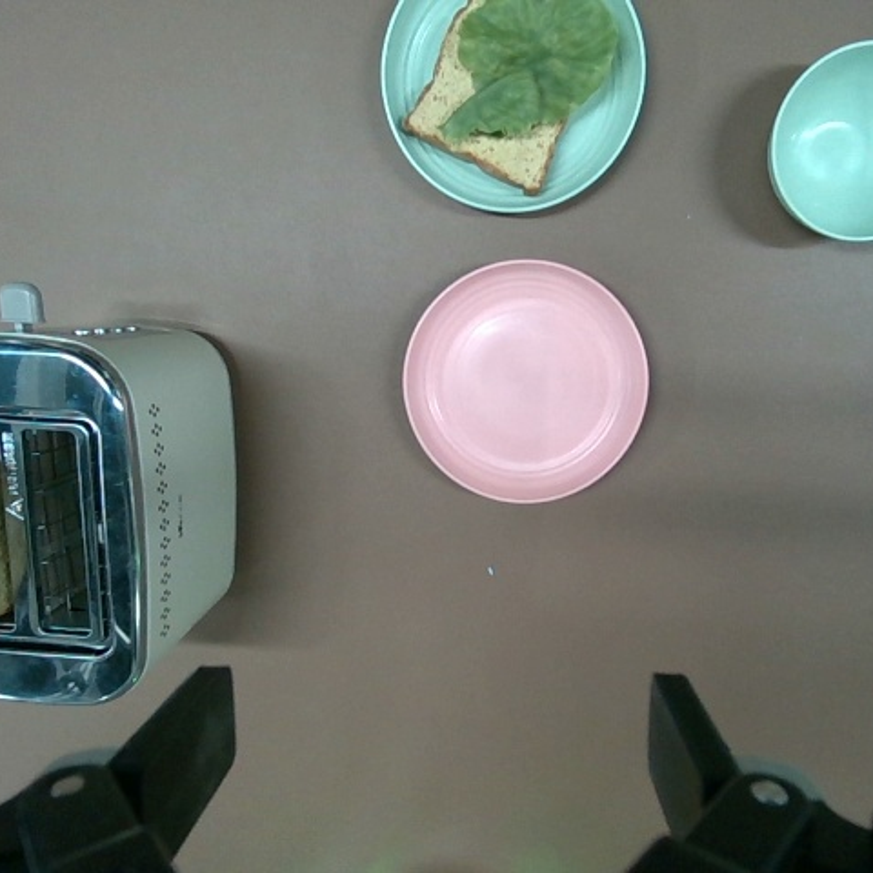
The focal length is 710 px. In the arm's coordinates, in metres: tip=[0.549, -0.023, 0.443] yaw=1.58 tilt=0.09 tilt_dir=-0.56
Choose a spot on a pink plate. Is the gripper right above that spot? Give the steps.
Pink plate: pixel (524, 359)
Spot straight below the gripper: (500, 433)
Offset right in the image ≈ 0.022 m
Offset up in the image ≈ 0.062 m
Image right, in the arm's axes = (cos(yaw), sin(yaw)) = (cos(1.58), sin(1.58)) = (-0.009, 1.000)
Image up, in the arm's axes = (-sin(yaw), cos(yaw)) = (-1.000, -0.009)
Move = offset right * image right + offset up * image up = 0.022 * (-0.009, 1.000) + 0.062 * (-1.000, -0.009) = (-0.062, 0.021) m
Target = tip + move = (0.549, -0.023) + (-0.062, 0.021) = (0.487, -0.002) m
Distance to move = sqrt((-0.062)^2 + 0.021^2) = 0.065 m
Lined up (within 0.02 m)? 0.065 >= 0.02, so no
